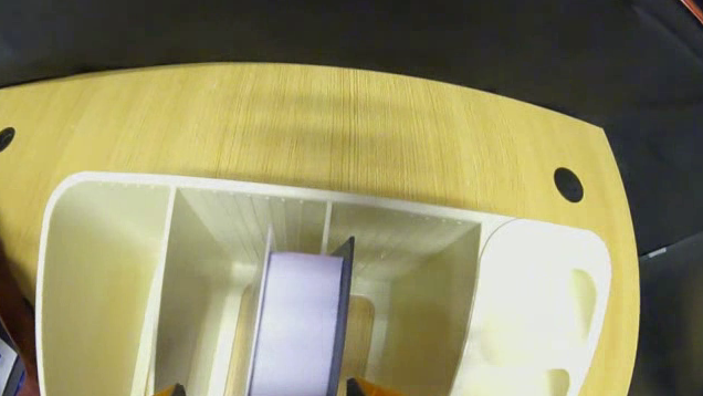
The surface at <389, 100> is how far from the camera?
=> 44.5 cm.
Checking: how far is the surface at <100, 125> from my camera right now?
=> 38.1 cm.
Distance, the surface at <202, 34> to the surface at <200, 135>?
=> 14.2 cm.
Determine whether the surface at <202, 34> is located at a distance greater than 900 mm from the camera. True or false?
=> False.
